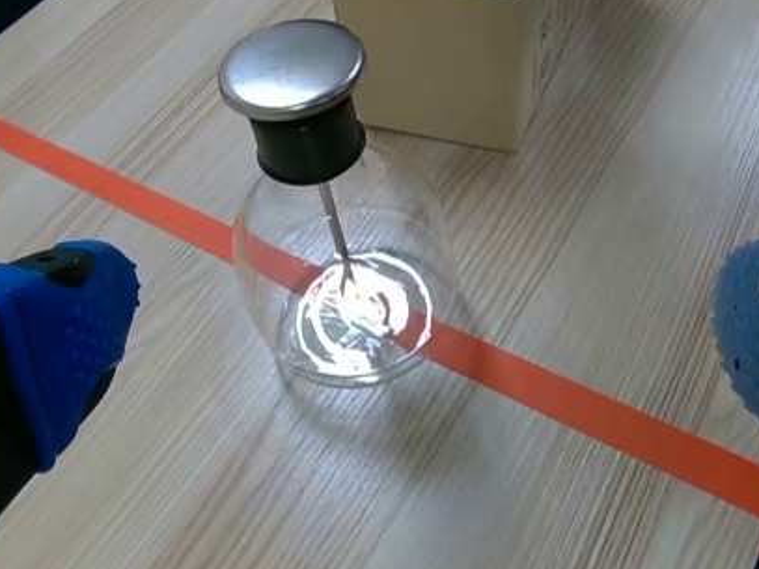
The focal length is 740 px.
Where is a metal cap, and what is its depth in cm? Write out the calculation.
Pixel: (299, 68)
Endpoints: (223, 93), (363, 46)
Span in the image = √((363 − 223)² + (93 − 46)²) = 148 px
True span ≈ 4.7 cm
Depth = focal length × true span / span in the image = 740 × 4.7 / 148 = 23.5 cm
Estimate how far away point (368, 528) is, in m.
0.297
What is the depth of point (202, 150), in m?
0.449
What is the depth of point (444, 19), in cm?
35.3
